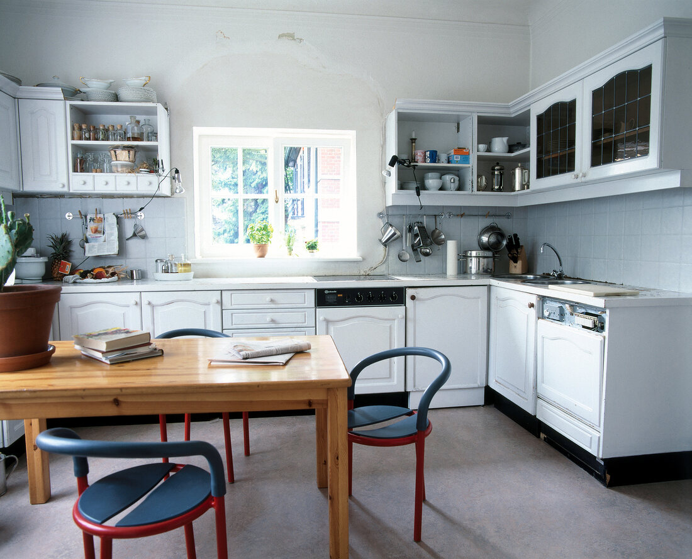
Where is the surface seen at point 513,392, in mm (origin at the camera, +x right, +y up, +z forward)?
(1065, -718, 2957)

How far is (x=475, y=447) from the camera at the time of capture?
265 cm

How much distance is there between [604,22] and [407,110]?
133cm

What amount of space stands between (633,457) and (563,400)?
15.2 inches

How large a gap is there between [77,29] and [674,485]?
460cm

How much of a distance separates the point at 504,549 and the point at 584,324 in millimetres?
1121

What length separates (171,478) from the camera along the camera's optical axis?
136 cm

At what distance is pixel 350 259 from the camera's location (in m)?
3.66

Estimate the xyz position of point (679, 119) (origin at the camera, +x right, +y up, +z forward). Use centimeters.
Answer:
(154, 74, 214)

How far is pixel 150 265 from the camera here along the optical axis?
349 centimetres

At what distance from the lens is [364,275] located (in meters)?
3.67

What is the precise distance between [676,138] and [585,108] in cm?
58

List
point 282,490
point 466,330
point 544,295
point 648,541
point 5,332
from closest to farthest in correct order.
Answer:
point 5,332
point 648,541
point 282,490
point 544,295
point 466,330

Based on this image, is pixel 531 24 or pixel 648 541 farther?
pixel 531 24

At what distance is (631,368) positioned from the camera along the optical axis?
7.05 ft

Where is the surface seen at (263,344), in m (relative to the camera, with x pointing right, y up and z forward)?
(-0.31, -0.24, 1.75)

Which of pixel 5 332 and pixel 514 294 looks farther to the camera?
pixel 514 294

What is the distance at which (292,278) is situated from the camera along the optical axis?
3371 millimetres

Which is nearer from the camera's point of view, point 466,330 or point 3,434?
point 3,434

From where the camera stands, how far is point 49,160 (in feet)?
10.2

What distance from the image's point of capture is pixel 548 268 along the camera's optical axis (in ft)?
11.7

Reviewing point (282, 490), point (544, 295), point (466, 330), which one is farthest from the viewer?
point (466, 330)

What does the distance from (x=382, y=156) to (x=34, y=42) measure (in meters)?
2.63
